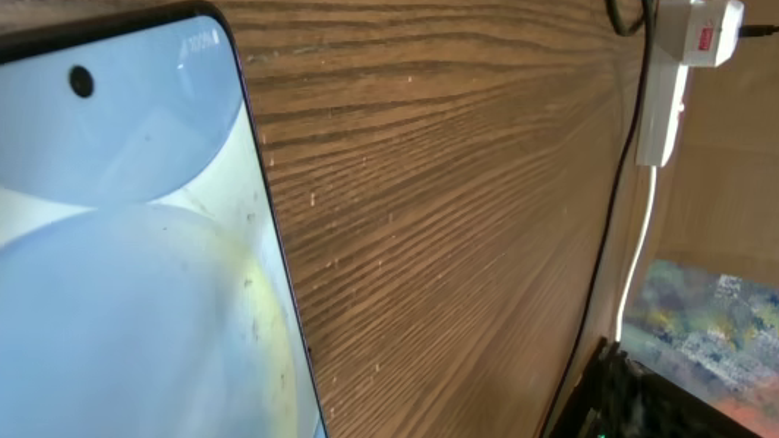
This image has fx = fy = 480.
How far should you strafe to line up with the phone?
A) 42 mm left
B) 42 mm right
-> A
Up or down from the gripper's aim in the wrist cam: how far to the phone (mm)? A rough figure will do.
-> 19 mm up
